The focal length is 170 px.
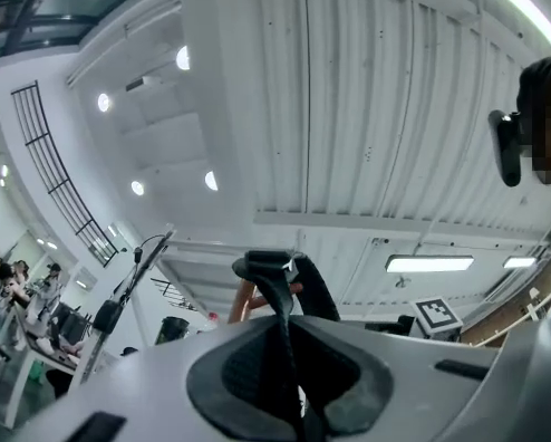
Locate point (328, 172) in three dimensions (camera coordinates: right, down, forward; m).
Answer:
(0.436, -0.409, 1.346)

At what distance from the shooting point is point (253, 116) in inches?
45.34

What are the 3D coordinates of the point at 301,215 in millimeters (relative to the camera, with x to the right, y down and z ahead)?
(249, -50, 1596)

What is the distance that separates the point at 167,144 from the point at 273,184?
53.08 inches

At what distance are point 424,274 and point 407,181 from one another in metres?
1.735

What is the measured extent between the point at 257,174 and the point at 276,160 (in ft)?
0.703

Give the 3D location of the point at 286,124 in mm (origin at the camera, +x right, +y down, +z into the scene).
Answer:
(72, -710, 1160)

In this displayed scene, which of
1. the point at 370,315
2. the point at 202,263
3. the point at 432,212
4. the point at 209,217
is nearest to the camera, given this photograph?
the point at 202,263

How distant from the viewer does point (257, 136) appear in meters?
1.242

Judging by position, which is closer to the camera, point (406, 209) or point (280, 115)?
point (280, 115)

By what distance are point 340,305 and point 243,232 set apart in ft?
7.646

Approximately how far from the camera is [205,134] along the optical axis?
101.4 cm

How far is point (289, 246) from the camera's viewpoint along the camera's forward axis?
6.444 feet

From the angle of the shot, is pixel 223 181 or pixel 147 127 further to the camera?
pixel 147 127

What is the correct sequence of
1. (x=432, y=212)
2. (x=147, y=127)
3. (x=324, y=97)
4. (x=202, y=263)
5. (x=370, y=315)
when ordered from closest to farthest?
(x=202, y=263) < (x=324, y=97) < (x=432, y=212) < (x=147, y=127) < (x=370, y=315)

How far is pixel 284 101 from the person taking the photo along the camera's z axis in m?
1.057

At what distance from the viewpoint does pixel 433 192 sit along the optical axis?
4.065 ft

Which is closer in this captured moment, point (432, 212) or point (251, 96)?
point (251, 96)

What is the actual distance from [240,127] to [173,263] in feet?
3.114

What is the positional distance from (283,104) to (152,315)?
157.86 inches

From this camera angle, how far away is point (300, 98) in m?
1.034

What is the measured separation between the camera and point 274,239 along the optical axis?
1920mm

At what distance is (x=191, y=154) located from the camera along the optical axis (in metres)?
1.743
